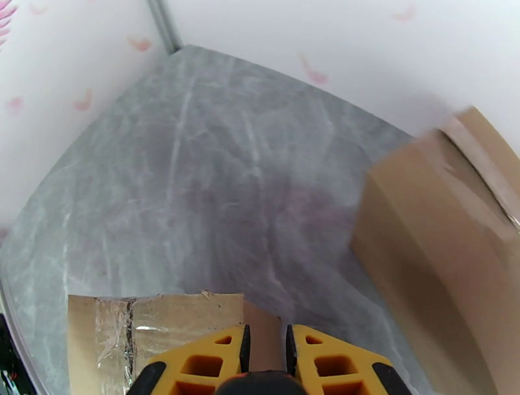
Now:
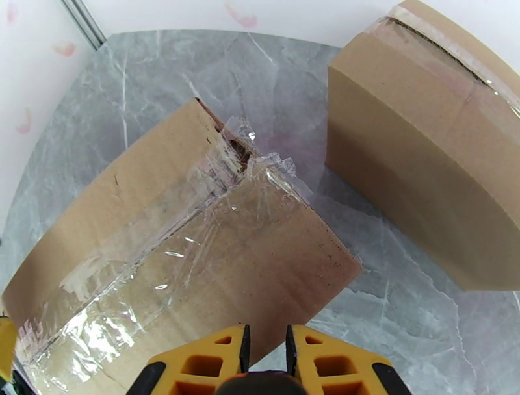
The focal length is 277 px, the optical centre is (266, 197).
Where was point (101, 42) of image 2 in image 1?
[176, 49]
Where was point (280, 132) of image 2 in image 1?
[316, 201]
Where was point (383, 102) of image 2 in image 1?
[403, 223]
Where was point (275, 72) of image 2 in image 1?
[329, 138]
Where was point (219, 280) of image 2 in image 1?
hidden
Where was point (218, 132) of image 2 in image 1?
moved
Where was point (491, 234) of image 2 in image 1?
[463, 359]
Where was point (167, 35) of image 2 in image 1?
[239, 65]
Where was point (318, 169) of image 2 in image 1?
[339, 246]
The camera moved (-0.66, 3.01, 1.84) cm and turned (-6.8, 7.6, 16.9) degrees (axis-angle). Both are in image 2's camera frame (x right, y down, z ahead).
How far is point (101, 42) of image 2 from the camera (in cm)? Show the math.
Match in image 1: (176, 49)
Lens distortion: too large to triangulate
Depth ≈ 48.4 cm
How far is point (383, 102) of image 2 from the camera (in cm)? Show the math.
Match in image 1: (403, 223)
Lens distortion: too large to triangulate
Depth ≈ 13.9 cm
